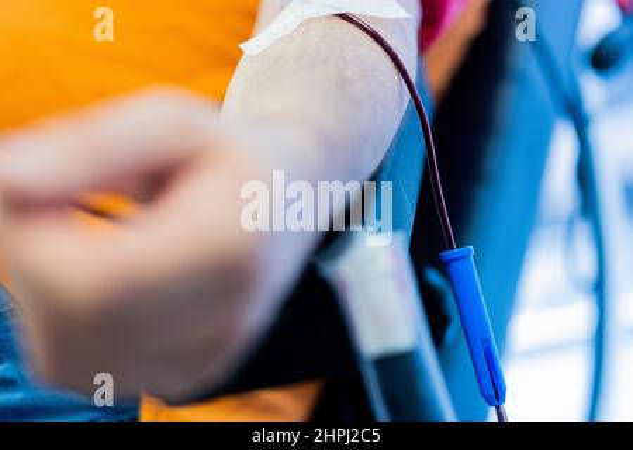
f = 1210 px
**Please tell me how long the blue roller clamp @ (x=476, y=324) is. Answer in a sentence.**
The actual length of the blue roller clamp @ (x=476, y=324) is close to 6.0 cm.

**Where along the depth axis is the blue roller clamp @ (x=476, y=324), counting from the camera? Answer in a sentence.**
The scene depth at the blue roller clamp @ (x=476, y=324) is 44.8 cm.

